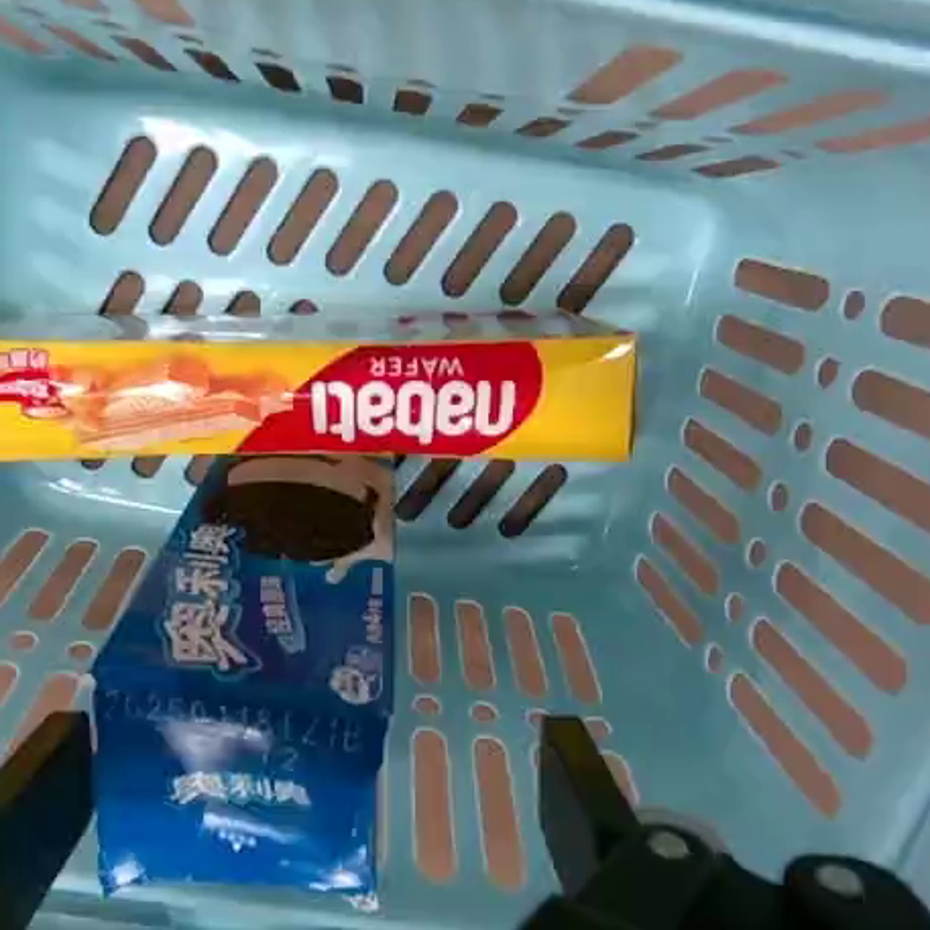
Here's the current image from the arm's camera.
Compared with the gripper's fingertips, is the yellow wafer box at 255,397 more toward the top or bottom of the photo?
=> Top
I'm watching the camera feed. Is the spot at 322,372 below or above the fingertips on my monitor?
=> Above
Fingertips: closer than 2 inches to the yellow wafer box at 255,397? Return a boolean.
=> False
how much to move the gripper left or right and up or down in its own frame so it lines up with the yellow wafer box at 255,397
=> Left: 0.8 inches, then up: 2.5 inches
